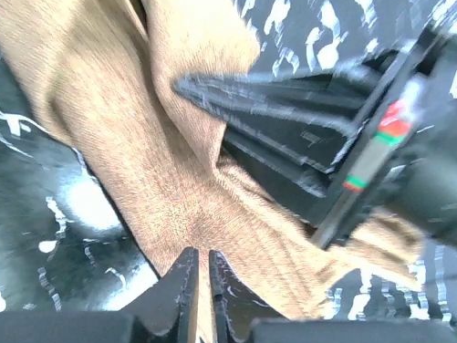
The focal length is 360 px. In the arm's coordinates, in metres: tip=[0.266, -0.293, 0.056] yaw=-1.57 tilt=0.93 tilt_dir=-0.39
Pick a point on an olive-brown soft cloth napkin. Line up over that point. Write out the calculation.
Olive-brown soft cloth napkin: pixel (96, 57)
Spot straight below the gripper: (169, 246)
Offset right in the picture: about -0.038 m
Offset up in the picture: about 0.089 m
Picture right, in the arm's axes = (cos(yaw), sin(yaw)) = (cos(-1.57), sin(-1.57)) = (0.001, -1.000)
Picture up, in the arm's axes = (-sin(yaw), cos(yaw)) = (1.000, 0.001)
Move = offset right * picture right + offset up * picture up = -0.038 * (0.001, -1.000) + 0.089 * (1.000, 0.001) = (0.089, 0.038) m
Goal = tip + move = (0.266, -0.293) + (0.089, 0.038) = (0.355, -0.255) m
Length of the move = sqrt(0.089^2 + 0.038^2) = 0.097 m
Lined up before moving (within 0.02 m)? 0.097 >= 0.02, so no
